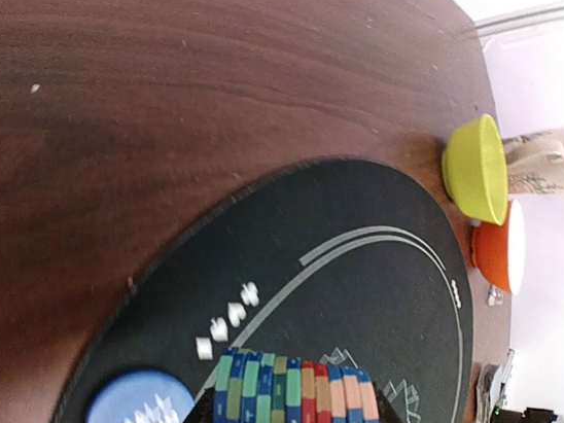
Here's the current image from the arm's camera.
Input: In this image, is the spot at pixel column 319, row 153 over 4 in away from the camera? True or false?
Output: true
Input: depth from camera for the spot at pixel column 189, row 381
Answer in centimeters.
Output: Its depth is about 12.9 cm.
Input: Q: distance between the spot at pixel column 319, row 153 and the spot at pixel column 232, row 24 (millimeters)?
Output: I'd say 86 mm.
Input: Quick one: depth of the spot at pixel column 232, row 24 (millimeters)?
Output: I'd estimate 157 mm.
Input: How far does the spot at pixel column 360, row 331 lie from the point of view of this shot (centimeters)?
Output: Roughly 21.0 cm.
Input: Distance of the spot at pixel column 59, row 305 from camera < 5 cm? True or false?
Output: false
